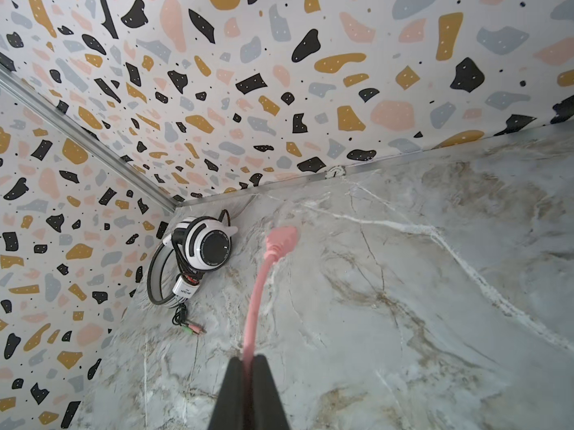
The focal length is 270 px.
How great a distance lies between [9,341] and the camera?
0.539 meters

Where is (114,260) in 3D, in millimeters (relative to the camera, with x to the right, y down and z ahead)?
(-502, 125, 729)

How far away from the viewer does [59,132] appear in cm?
63.6

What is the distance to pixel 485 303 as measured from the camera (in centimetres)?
30.2

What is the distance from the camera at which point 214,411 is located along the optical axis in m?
0.068

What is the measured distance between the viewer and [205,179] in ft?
2.336

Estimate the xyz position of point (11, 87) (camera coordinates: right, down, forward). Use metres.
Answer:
(-0.645, -0.282, 0.552)

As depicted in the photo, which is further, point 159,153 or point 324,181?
point 159,153

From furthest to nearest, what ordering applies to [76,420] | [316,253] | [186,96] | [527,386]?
[76,420]
[186,96]
[316,253]
[527,386]

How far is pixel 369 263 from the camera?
39.0 cm

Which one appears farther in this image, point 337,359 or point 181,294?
point 181,294

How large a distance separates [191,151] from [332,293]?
0.449m

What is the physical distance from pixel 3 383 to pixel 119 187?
0.506 m

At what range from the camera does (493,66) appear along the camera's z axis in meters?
0.351

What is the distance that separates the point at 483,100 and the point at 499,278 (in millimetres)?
212

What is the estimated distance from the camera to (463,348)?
0.293 m

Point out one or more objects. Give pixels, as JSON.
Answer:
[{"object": "pink cable", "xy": [255, 297]}]

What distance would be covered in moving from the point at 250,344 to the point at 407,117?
43.4cm
